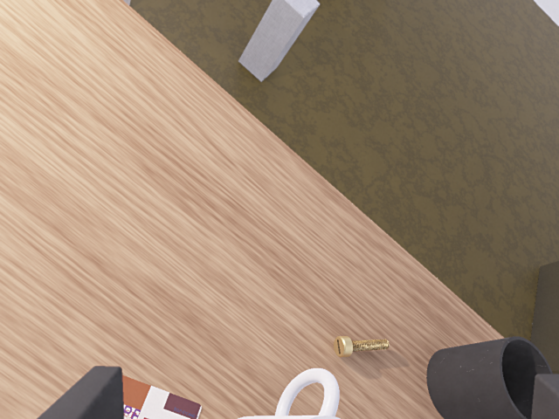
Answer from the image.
Q1. With respect to the gripper, is the bolt located on the left or on the right? Reply in plain English.
A1. My answer: right.

Q2. Q: lateral offset of the mug @ x=480, y=379 from the end effector's fingertips. Reply in plain English.
A2. Roughly 16.7 cm right.

Q3. So how far away from us is the mug @ x=480, y=379 in this picture? Reply in plain English.
A3. Approximately 38.1 cm.

Q4. lateral/vertical alignment correction for the point at x=52, y=175
Reply in plain English.
A4. 20.5 cm left and 4.9 cm up, then it's aligned.

Q5. How much left-right adjustment before the fingers are lined up with the point at x=150, y=156? Reply in plain English.
A5. Something like 14.1 cm left.

Q6. lateral offset of the point at x=48, y=399 from the gripper fingers? Reply in plain English.
A6. Something like 17.2 cm left.

